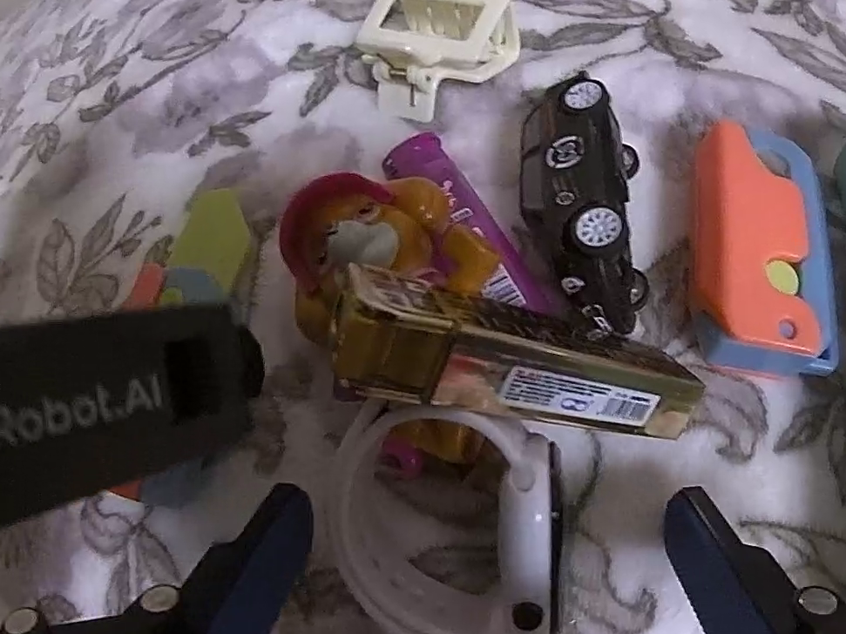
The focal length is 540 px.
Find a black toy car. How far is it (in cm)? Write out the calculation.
Position in the image: (578, 168)
Edge pixels: (521, 209), (626, 201)
Span in pixels = √((626 − 521)² + (209 − 201)²) = 105 px
True span ≈ 2.6 cm
Depth = focal length × true span ÷ span in pixels = 540 × 2.6 ÷ 105 = 13.4 cm
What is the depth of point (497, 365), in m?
0.091
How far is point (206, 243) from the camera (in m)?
0.149
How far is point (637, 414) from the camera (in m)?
0.108
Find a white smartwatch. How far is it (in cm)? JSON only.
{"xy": [515, 620], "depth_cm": 8.8}
